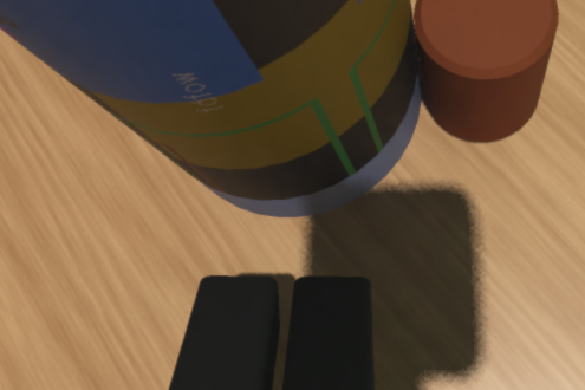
What's the spacing between the jaw tips and the cylinder at column 485, row 44? In cm, please. No need to be exact.

6

Do we move right or left to line up with the spot at column 169, row 280?

left

remaining gripper advance to the spot at column 169, row 280? In cm, please. No need to be exact.

2

